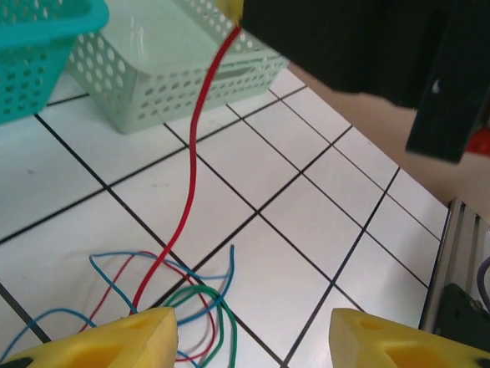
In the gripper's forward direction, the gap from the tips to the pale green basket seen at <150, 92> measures 22.6 cm.
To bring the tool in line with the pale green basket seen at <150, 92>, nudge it left.
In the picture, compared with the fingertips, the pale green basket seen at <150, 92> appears higher.
